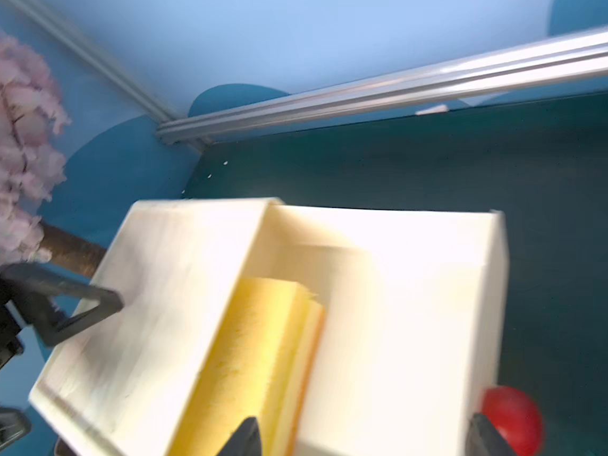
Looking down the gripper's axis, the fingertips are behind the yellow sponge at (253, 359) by 11 centimetres.
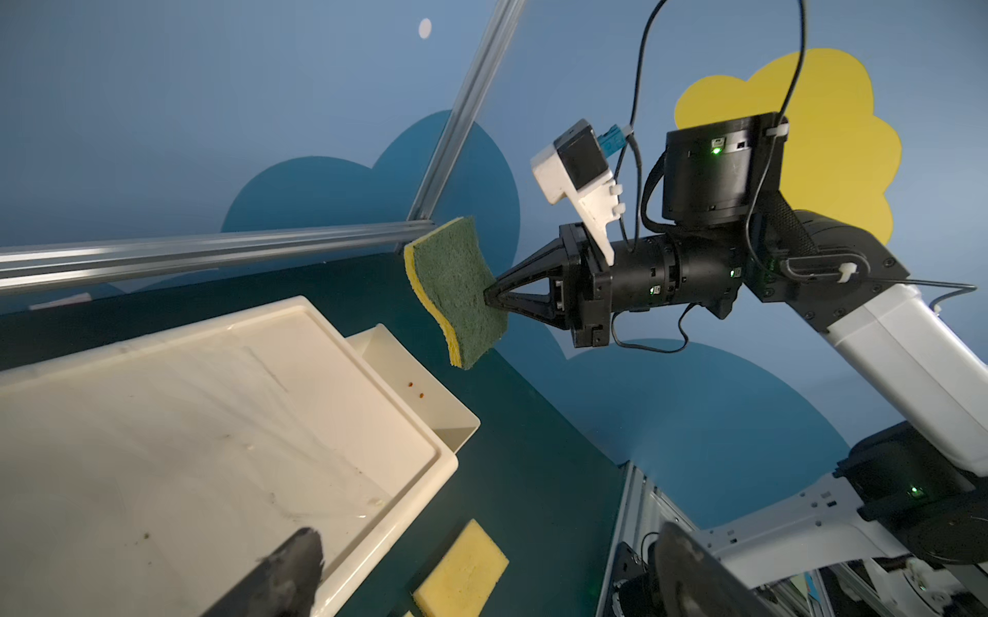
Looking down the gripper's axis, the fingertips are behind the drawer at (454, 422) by 29 centimetres.
